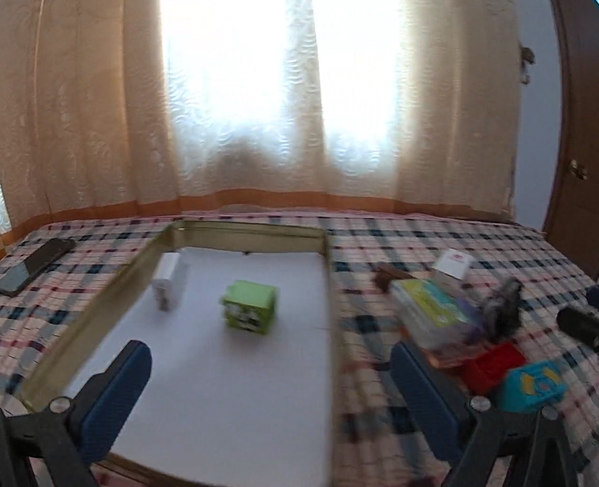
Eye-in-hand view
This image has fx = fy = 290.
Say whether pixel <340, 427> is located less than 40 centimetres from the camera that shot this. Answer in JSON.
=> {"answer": true}
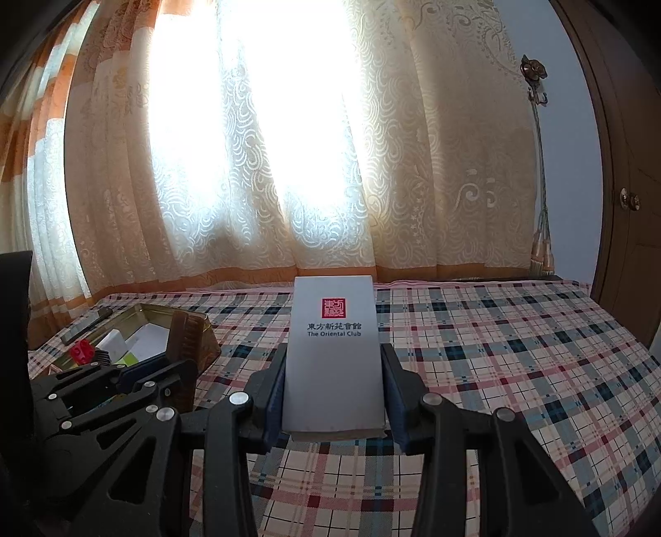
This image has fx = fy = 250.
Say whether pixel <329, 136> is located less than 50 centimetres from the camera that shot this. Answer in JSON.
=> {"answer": true}
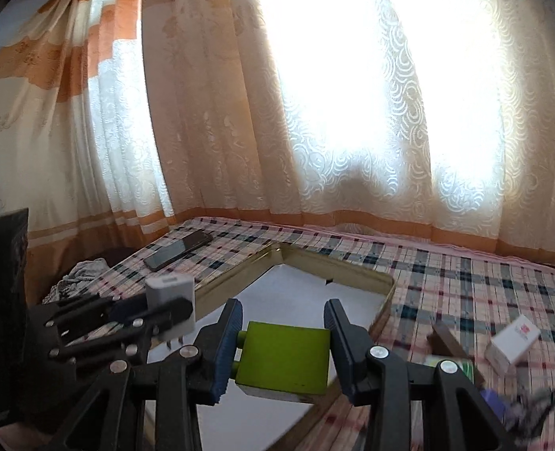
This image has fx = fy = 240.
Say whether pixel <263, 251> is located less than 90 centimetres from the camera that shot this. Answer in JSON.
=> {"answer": true}
